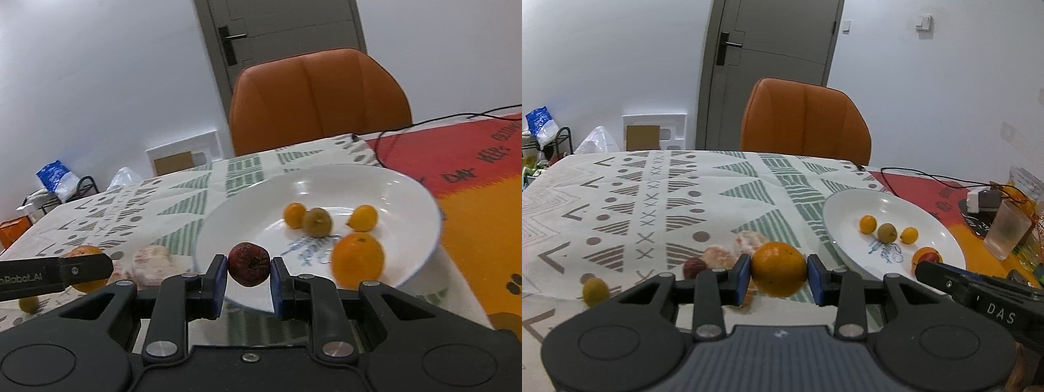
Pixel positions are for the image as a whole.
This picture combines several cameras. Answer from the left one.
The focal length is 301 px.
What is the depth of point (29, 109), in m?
1.684
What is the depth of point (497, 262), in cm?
18.3
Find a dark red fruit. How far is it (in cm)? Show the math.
Location: (249, 264)
Endpoints: (248, 242), (248, 287)
Apparent size = 287 - 242 = 45 px
True size ≈ 2.0 cm
Depth = focal length * true size / apparent size = 301 * 2.0 / 45 = 13.4 cm
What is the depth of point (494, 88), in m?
0.618
